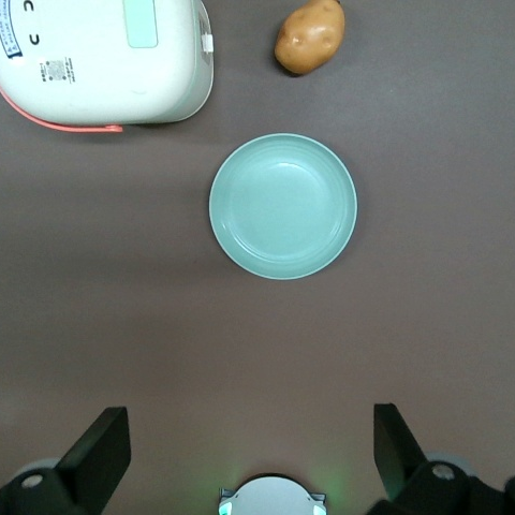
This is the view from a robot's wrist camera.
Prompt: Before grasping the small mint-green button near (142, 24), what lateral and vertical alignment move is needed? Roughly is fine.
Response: left by 11 cm and up by 23 cm

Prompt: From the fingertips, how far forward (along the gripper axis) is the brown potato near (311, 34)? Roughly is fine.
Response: about 35 cm

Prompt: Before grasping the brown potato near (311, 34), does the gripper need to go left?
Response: no

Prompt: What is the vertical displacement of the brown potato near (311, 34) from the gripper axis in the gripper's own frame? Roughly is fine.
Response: up by 27 cm

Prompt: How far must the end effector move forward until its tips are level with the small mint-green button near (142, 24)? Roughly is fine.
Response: about 23 cm

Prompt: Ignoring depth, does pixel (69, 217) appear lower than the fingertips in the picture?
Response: no

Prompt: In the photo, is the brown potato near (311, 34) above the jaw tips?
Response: yes

